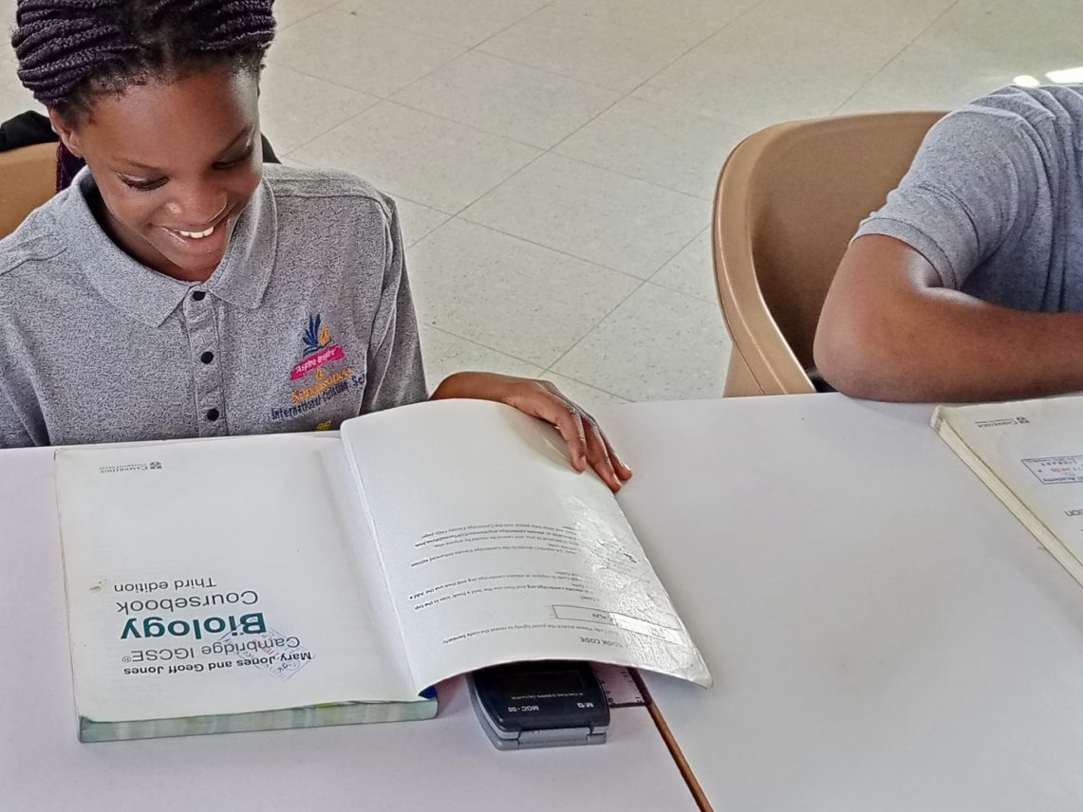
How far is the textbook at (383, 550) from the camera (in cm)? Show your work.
Opposite edges: (65, 603), (636, 533)
Real size ≈ 38.6 cm
Apparent size = √((636 - 65)² + (603 - 533)²) = 575 px
Focal length ≈ 1750 px
Distance = focal length × real size / apparent size = 1750 × 38.6 / 575 = 117.5 cm
